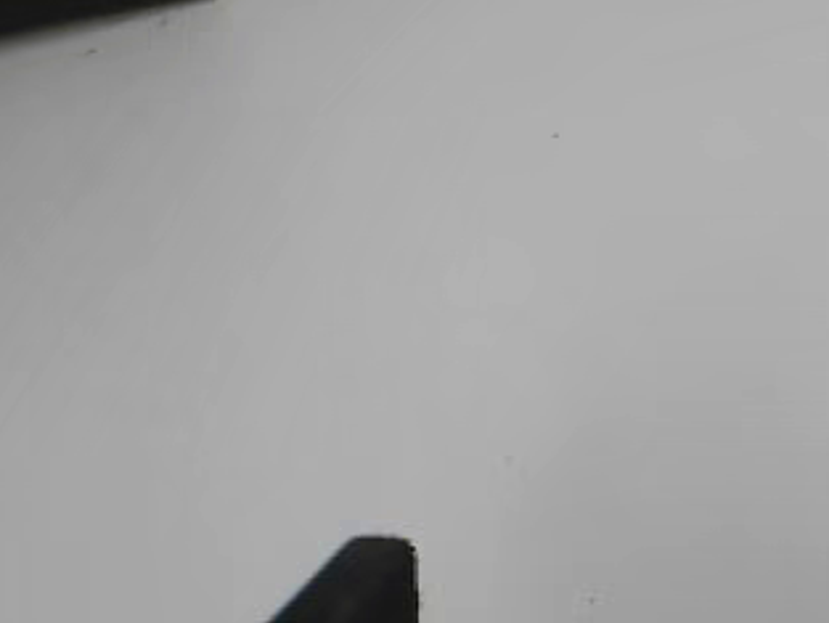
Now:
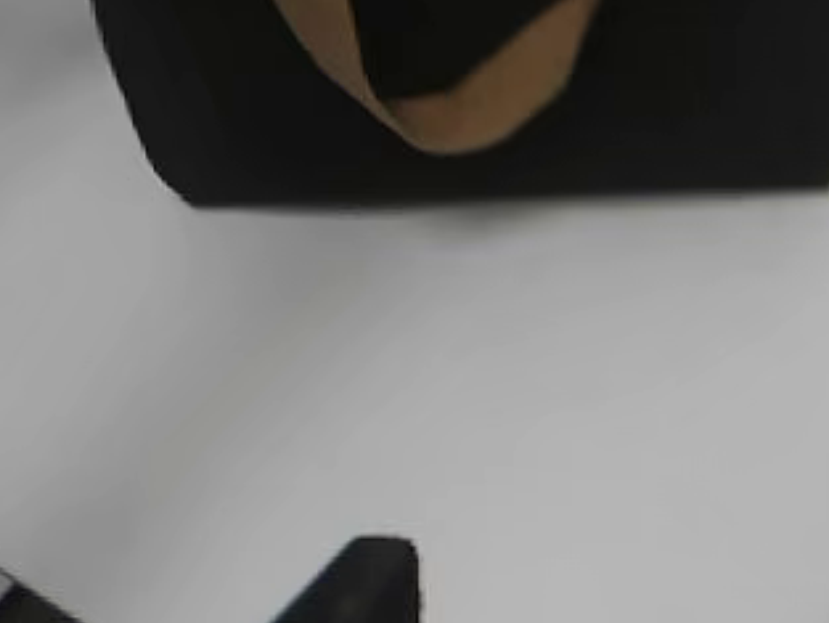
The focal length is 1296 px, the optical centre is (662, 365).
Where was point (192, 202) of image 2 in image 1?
out of view
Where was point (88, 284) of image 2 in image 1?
out of view
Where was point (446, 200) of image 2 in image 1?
out of view
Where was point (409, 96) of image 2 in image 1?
out of view
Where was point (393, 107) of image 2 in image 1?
out of view
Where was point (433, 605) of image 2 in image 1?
out of view
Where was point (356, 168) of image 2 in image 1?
out of view
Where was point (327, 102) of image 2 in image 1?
out of view
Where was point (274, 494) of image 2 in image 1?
out of view
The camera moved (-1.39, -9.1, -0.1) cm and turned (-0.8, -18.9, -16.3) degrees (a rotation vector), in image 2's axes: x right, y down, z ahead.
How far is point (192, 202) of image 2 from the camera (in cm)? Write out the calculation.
In image 1: out of view, so can't triangulate
Estimated depth ≈ 45.4 cm
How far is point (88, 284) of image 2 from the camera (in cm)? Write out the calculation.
In image 1: out of view, so can't triangulate
Estimated depth ≈ 44.2 cm
